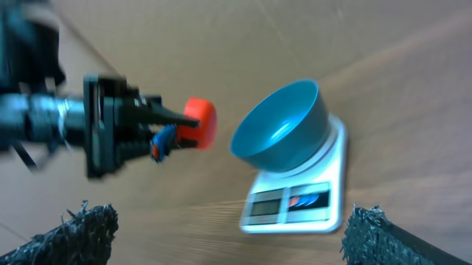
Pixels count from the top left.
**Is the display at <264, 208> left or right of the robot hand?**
From what I can see, right.

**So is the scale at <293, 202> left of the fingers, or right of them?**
Going by the photo, right.

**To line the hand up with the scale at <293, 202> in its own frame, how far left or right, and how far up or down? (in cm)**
Go 8.0 cm right and 15.2 cm down.

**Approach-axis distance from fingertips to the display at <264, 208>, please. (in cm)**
20.6 cm.

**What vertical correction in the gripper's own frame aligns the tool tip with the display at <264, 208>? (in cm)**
Move 18.2 cm down.

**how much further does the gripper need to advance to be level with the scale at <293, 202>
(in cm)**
The scale at <293, 202> is 18.6 cm ahead.

